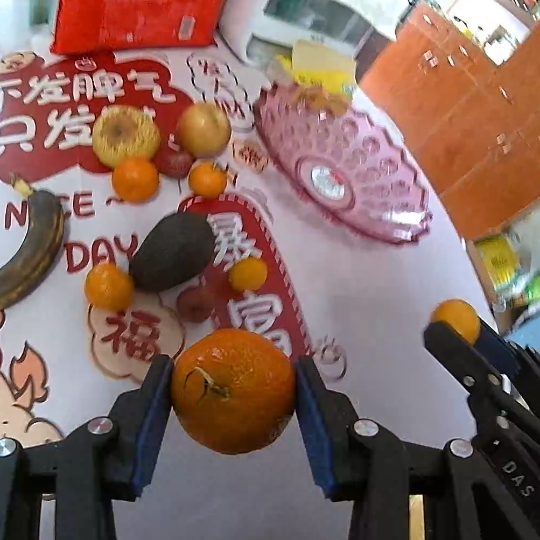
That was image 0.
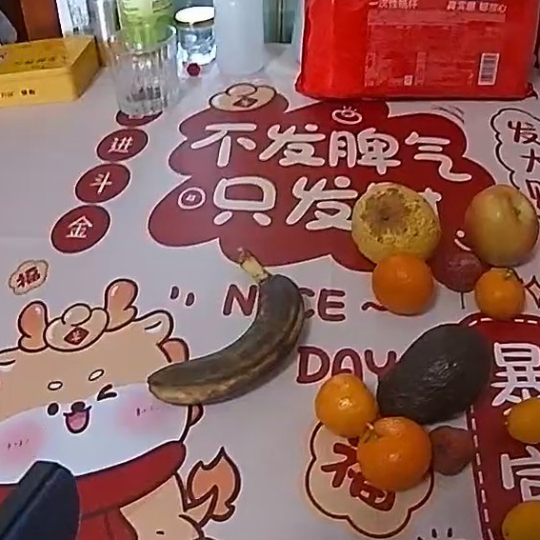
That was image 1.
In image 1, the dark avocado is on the right.
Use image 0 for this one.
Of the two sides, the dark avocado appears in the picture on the left.
